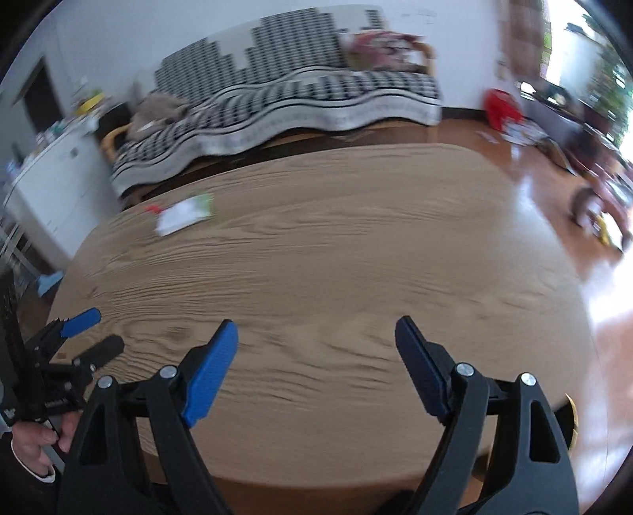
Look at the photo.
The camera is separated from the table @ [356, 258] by 28.8 centimeters.
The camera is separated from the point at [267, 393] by 20.7 centimeters.
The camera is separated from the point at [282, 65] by 102.6 centimeters.
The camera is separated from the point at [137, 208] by 50.5 centimeters.
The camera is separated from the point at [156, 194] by 100.4 centimeters.
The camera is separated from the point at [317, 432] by 17.7 centimeters.
